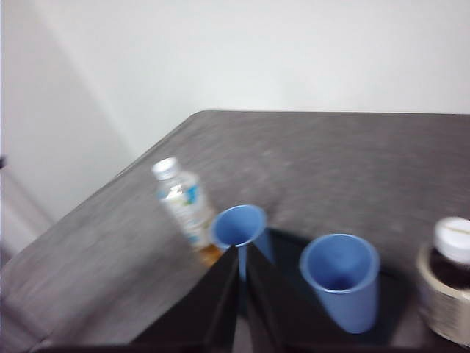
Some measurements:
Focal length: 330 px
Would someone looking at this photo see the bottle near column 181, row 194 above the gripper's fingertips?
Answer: yes
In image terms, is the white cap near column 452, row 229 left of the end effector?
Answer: no
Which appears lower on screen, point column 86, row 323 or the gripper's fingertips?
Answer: point column 86, row 323
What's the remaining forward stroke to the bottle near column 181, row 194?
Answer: approx. 33.6 centimetres
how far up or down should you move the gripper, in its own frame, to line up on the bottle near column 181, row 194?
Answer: down by 12.9 centimetres
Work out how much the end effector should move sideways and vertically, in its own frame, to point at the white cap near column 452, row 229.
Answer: right by 16.1 centimetres, down by 5.8 centimetres
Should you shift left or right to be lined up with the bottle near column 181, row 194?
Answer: left
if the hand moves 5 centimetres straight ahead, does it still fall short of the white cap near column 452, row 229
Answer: yes
